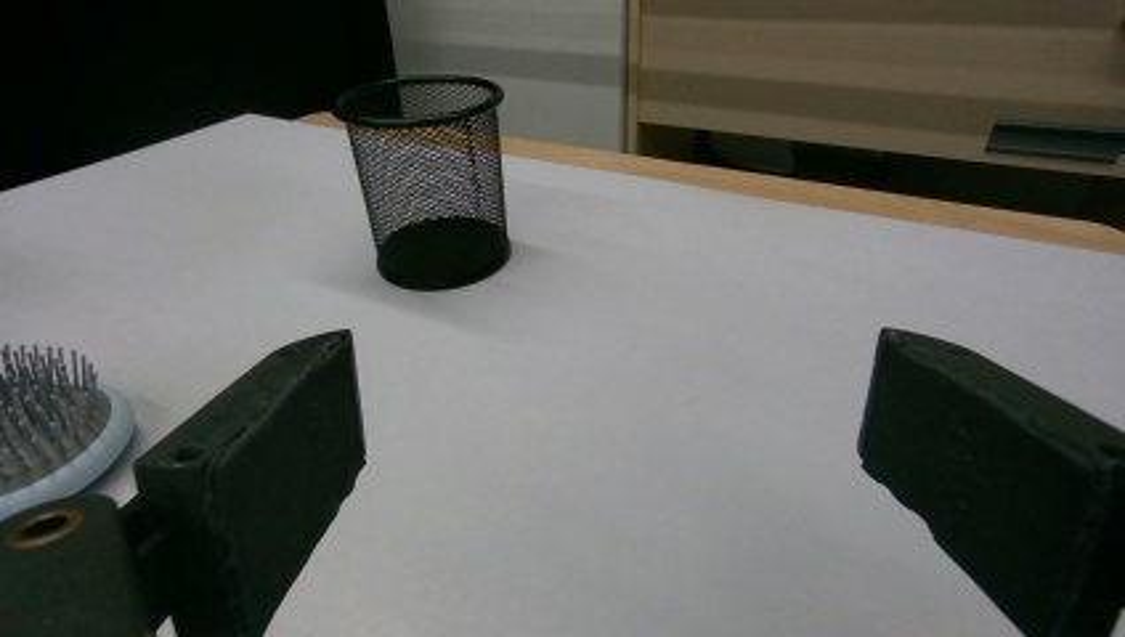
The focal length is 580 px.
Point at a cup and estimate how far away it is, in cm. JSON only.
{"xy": [423, 128], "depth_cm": 27.6}
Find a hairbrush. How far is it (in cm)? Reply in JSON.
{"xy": [67, 425], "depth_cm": 21.8}
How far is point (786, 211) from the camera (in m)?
0.392
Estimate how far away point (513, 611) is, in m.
0.176
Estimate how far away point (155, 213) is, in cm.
43.3
